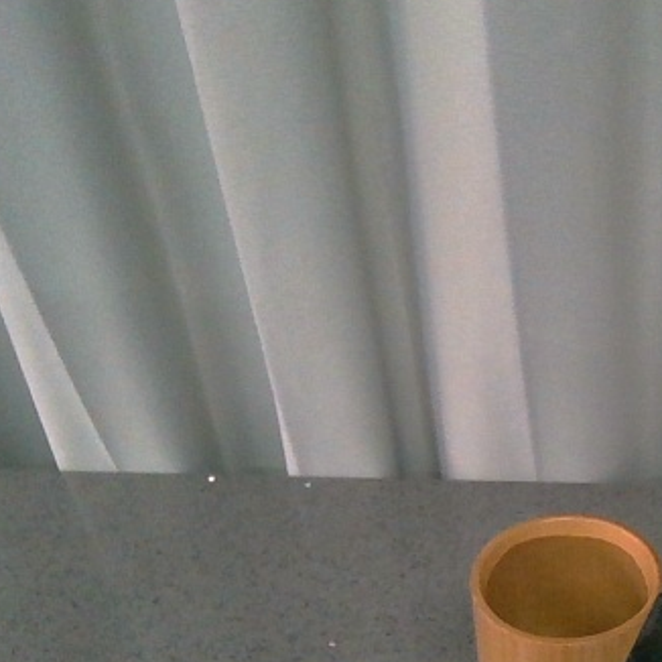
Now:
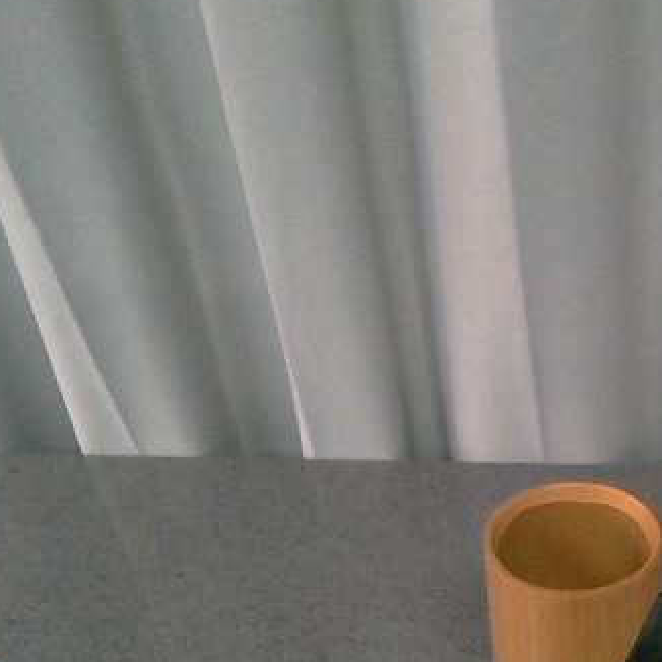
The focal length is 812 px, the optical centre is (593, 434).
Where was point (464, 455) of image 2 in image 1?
[453, 473]
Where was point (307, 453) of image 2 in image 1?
[292, 470]
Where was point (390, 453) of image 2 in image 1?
[378, 471]
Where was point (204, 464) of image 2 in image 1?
[184, 481]
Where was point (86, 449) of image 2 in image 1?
[62, 465]
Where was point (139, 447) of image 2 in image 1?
[116, 463]
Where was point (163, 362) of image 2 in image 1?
[142, 376]
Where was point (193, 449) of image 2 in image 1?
[174, 466]
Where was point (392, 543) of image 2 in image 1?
[379, 567]
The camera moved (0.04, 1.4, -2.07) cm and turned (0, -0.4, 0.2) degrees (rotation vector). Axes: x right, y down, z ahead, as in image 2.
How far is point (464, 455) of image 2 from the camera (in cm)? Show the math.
Same point in image 1: (453, 473)
Lens distortion: small
Without the rotation = (453, 473) rotated by (0, 0.4, -0.2) degrees = (459, 473)
Parallax in y = 473 - 455 = 18 px
Pixels from centre = 473 - 434 = 39 px
Depth = (focal length * move down - pixels from centre * move ahead) / parallax = (812 * 1.4 - 39 * (-2.07)) / 18 = (1136.8 - (-80.73)) / 18 = 1217.53 / 18 = 67.6 cm
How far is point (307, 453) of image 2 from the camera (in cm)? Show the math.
Same point in image 1: (292, 470)
Lens distortion: small
Without the rotation = (292, 470) rotated by (0, 0.4, -0.2) degrees = (299, 471)
Parallax in y = 471 - 453 = 18 px
Pixels from centre = 471 - 434 = 37 px
Depth = (focal length * move down - pixels from centre * move ahead) / parallax = (812 * 1.4 - 37 * (-2.07)) / 18 = (1136.8 - (-76.59)) / 18 = 1213.39 / 18 = 67.4 cm
